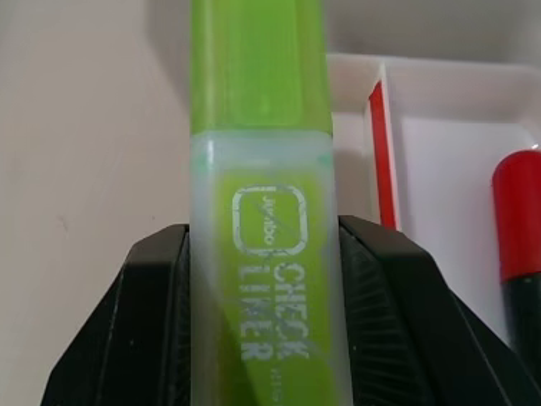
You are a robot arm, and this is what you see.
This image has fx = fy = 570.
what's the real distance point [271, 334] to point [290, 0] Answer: 6.1 centimetres
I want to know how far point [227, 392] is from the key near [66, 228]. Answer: I can't spot any key.
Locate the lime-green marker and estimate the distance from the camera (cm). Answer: [260, 135], 9.4 centimetres
